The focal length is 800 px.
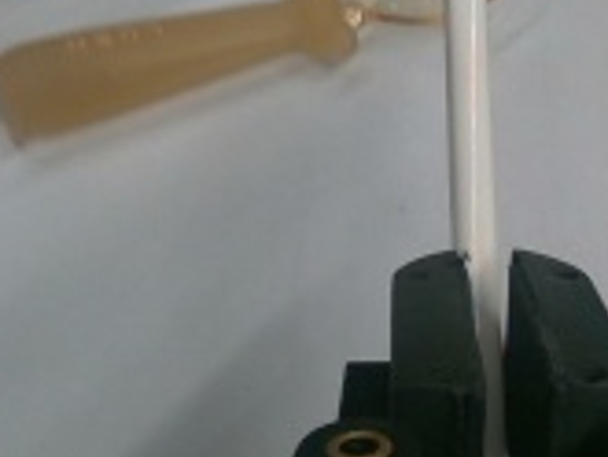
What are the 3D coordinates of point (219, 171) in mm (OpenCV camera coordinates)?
(-18, -13, 184)

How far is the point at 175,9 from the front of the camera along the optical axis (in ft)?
0.68

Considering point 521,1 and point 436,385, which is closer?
point 436,385

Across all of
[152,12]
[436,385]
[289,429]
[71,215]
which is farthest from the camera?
[152,12]

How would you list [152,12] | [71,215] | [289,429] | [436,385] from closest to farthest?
[436,385] → [289,429] → [71,215] → [152,12]

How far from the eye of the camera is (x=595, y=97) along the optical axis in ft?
0.66

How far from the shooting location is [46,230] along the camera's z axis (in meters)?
0.17

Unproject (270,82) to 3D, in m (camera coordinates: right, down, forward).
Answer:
(-0.007, -0.035, 0.197)

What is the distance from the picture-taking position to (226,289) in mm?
170

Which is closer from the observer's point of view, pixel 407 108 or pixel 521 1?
pixel 407 108

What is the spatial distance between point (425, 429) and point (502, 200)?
11.9 centimetres

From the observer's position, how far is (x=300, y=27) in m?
0.19

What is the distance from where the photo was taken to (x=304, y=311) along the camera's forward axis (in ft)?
0.55

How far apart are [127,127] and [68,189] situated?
0.065 feet

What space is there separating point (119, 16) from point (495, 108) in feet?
0.31

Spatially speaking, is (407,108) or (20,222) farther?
(407,108)

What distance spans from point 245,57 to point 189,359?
7.3 centimetres

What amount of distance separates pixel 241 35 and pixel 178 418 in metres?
0.09

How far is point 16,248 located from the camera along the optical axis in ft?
0.56

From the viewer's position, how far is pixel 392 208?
182mm

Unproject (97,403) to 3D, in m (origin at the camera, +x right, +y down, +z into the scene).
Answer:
(-0.039, 0.034, 0.157)

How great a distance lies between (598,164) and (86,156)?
12.0cm

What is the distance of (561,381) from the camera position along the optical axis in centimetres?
7.2
